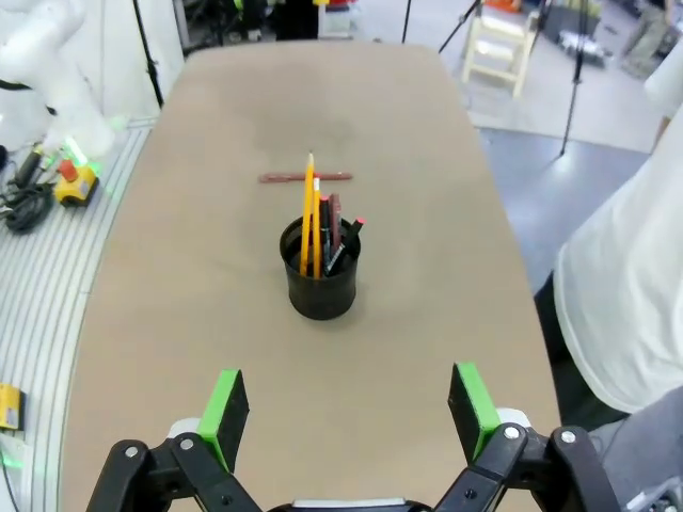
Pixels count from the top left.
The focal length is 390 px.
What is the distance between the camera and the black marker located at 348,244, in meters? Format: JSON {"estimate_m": 0.409}
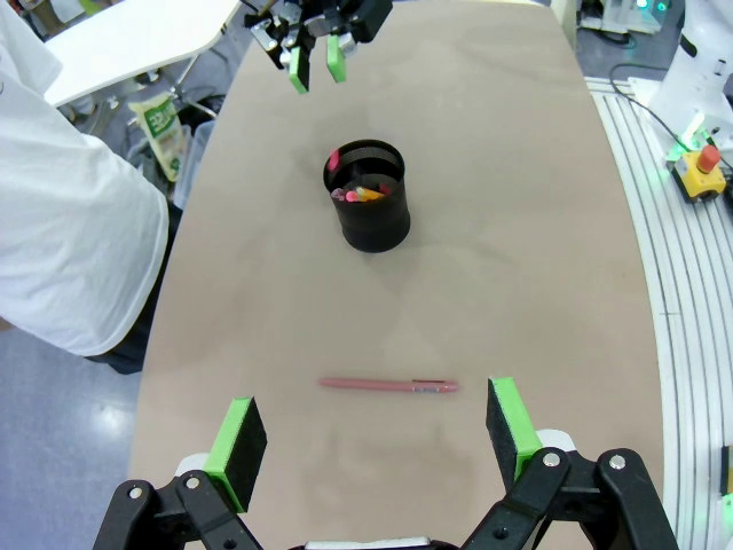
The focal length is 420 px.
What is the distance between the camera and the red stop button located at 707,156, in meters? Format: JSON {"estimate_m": 0.504}
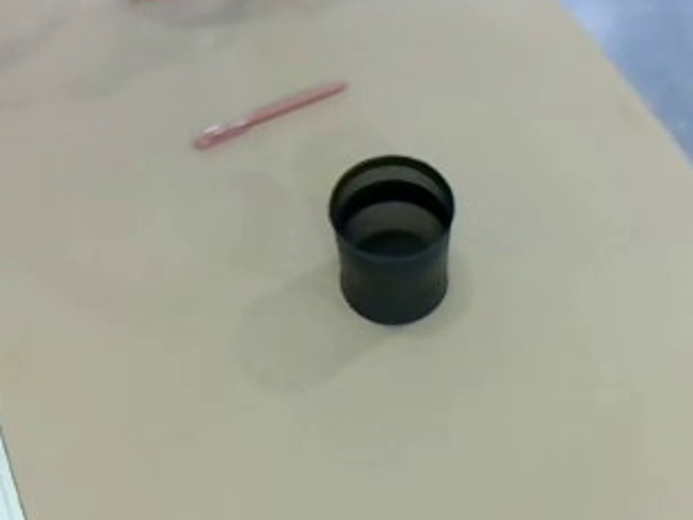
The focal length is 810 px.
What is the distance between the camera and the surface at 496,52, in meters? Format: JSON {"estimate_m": 0.728}
